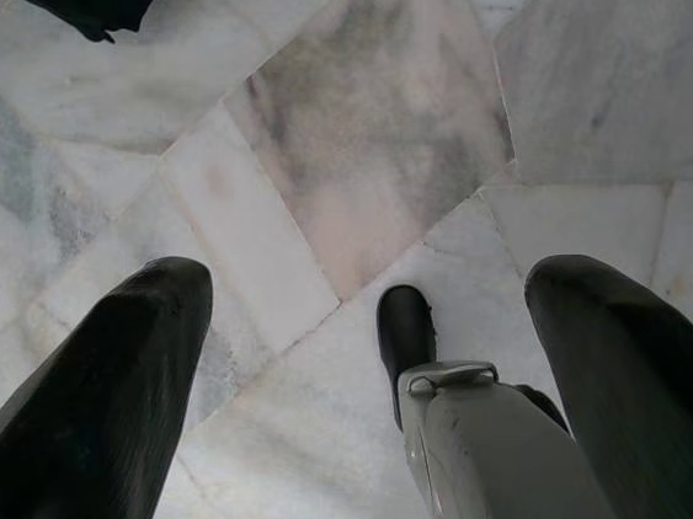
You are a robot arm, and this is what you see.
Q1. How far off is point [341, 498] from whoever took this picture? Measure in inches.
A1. 25.8 in

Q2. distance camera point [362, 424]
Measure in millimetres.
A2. 651 mm

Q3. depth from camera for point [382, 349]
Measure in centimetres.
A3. 63.4 cm

